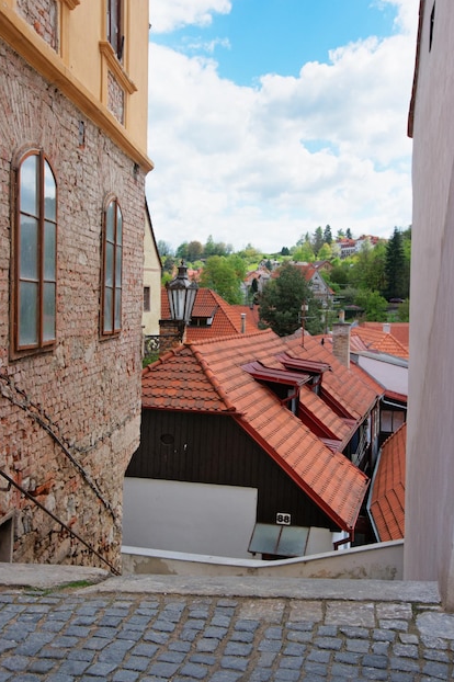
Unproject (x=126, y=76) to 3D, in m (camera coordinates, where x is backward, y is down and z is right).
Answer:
(-7.26, -3.14, -1.19)

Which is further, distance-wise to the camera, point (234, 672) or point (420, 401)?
point (420, 401)

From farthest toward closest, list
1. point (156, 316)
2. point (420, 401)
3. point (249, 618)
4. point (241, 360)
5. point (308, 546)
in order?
point (156, 316), point (241, 360), point (308, 546), point (420, 401), point (249, 618)

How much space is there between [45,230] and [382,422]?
22080mm

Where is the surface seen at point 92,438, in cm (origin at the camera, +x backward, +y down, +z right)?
(-674, 107, -148)

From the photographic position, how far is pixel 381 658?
9.53 feet

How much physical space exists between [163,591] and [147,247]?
17.3 metres

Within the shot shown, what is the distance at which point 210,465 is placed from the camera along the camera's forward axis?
1099 cm

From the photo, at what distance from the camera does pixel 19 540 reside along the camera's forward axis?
16.7 feet

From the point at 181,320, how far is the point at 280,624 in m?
6.24

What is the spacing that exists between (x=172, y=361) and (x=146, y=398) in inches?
41.3

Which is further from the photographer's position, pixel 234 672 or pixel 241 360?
pixel 241 360

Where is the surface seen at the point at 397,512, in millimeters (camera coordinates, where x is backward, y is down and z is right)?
(-13176, 3693, 3669)

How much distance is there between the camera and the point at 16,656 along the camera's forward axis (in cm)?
300

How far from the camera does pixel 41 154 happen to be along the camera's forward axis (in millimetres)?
5068

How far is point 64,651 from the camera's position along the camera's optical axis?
3.05m

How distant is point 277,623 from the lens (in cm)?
327

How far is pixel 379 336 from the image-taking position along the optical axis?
3530 cm

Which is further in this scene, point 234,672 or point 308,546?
point 308,546

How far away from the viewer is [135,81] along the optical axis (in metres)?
7.78

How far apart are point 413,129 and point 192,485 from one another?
696 centimetres

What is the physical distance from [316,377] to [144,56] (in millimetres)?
9758

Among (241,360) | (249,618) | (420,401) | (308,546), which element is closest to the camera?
(249,618)
